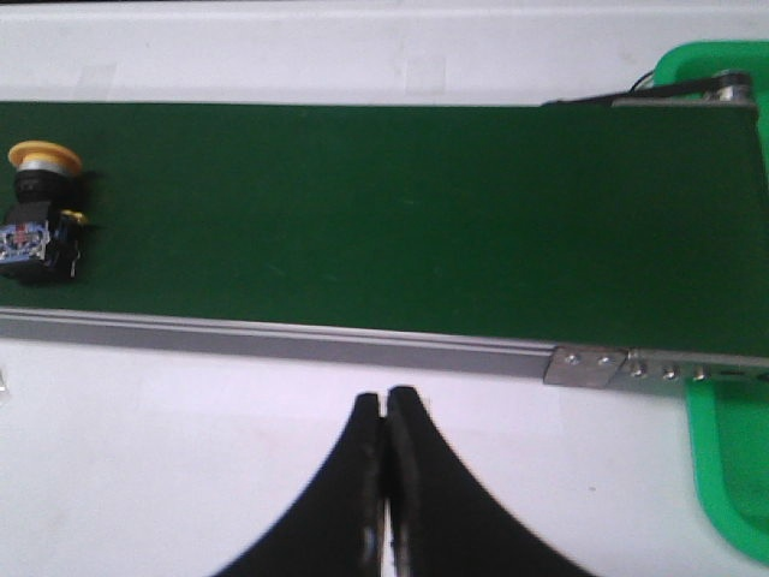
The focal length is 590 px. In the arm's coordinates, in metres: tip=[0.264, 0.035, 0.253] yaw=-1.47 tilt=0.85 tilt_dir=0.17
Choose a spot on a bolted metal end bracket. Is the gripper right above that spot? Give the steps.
Bolted metal end bracket: at (589, 367)
Where the gripper would land: (426, 521)
Error right in the picture: about 0.088 m
Error up in the picture: about 0.075 m
Picture right, in the arm's axes = (cos(yaw), sin(yaw)) = (cos(-1.47), sin(-1.47)) = (0.101, -0.995)
Picture up, in the arm's axes = (-sin(yaw), cos(yaw)) = (0.995, 0.101)
Move = error right * picture right + error up * picture up = 0.088 * (0.101, -0.995) + 0.075 * (0.995, 0.101) = (0.084, -0.080) m
New position = tip + move = (0.264, 0.035) + (0.084, -0.080) = (0.348, -0.045) m
Length of the move = sqrt(0.084^2 + (-0.080)^2) = 0.116 m
Lined up (within 0.02 m)? 0.116 >= 0.02, so no
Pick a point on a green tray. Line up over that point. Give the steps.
Green tray: at (727, 411)
Where the gripper would land: (426, 521)
Error right in the picture: about 0.168 m
Error up in the picture: about 0.058 m
Picture right, in the arm's axes = (cos(yaw), sin(yaw)) = (cos(-1.47), sin(-1.47)) = (0.101, -0.995)
Picture up, in the arm's axes = (-sin(yaw), cos(yaw)) = (0.995, 0.101)
Move = error right * picture right + error up * picture up = 0.168 * (0.101, -0.995) + 0.058 * (0.995, 0.101) = (0.075, -0.161) m
New position = tip + move = (0.264, 0.035) + (0.075, -0.161) = (0.339, -0.126) m
Length of the move = sqrt(0.075^2 + (-0.161)^2) = 0.178 m
Lined up already (within 0.02 m)? 0.178 >= 0.02, so no
